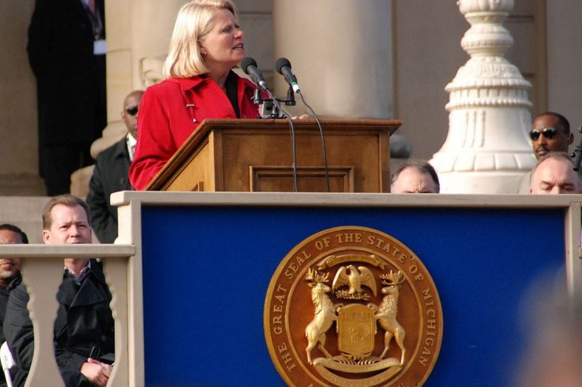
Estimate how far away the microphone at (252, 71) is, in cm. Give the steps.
Opposite edges: (244, 57), (267, 90)
Real span across the view ≈ 15.3 cm
Span in pixels = √((267 - 244)² + (90 - 57)²) = 40 px
Focal length ≈ 3370 px
Distance from the camera = focal length · real span / span in pixels = 3370 · 15.3 / 40 = 1289.0 cm
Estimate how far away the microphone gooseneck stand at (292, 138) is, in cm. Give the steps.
Opposite edges: (267, 88), (297, 191)
Real span across the view ≈ 39.7 cm
Span in pixels = √((297 - 267)² + (191 - 88)²) = 107 px
Distance from the camera = focal length · real span / span in pixels = 3370 · 39.7 / 107 = 1250.4 cm
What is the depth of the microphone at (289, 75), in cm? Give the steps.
Opposite edges: (280, 57), (294, 93)
Real span across the view ≈ 14.7 cm
Span in pixels = √((294 - 280)² + (93 - 57)²) = 39 px
Distance from the camera = focal length · real span / span in pixels = 3370 · 14.7 / 39 = 1270.2 cm
